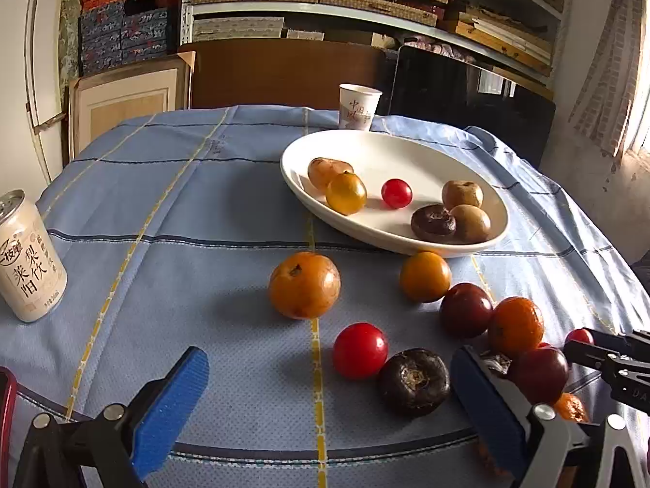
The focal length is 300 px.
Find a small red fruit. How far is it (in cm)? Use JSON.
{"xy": [541, 371], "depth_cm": 12.6}
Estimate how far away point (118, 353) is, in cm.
15.4
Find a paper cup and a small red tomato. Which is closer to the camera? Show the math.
Paper cup: at (358, 102), depth ≈ 43.2 cm
Small red tomato: at (361, 349), depth ≈ 15.8 cm
Comparison: 15.8 < 43.2
Answer: small red tomato
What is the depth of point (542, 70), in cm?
104.7
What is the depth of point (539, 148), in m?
1.263
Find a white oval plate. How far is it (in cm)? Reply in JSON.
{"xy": [377, 159], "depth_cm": 39.0}
